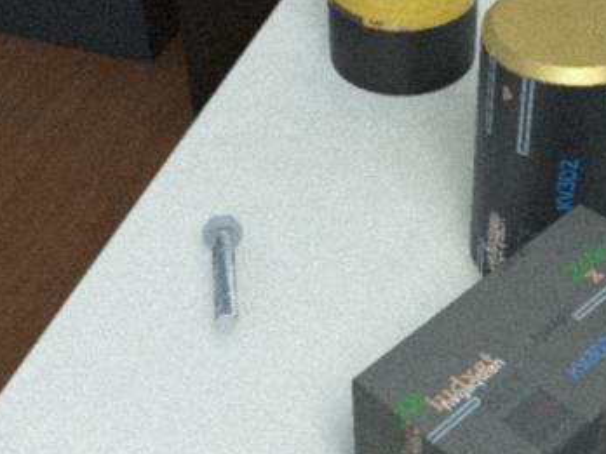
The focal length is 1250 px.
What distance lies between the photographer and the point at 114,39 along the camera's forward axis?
6.887 feet

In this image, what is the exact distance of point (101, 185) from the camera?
1896 millimetres

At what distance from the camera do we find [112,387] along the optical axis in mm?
502

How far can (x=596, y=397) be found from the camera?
39.3 cm
